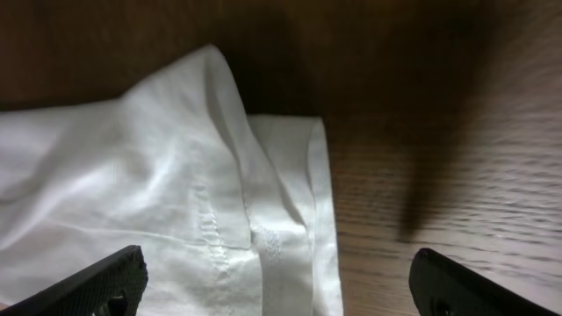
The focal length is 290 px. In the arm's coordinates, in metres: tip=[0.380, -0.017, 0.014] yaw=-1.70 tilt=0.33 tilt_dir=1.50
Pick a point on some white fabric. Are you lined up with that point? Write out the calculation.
White fabric: pixel (145, 169)
Going straight down, the gripper lands at: (296, 222)
Gap right in the image ≈ -0.071 m
Gap up in the image ≈ 0.011 m
Image right, in the arm's axes = (cos(yaw), sin(yaw)) = (cos(-1.70), sin(-1.70)) = (-0.129, -0.992)
Image up, in the arm's axes = (-sin(yaw), cos(yaw)) = (0.992, -0.129)
Move = gap right × image right + gap up × image up = -0.071 × (-0.129, -0.992) + 0.011 × (0.992, -0.129) = (0.020, 0.069) m
Goal = tip + move = (0.380, -0.017) + (0.020, 0.069) = (0.400, 0.052) m
Length of the move = √(0.020² + 0.069²) = 0.072 m
Lined up (within 0.02 m)? 0.072 ≥ 0.02, so no
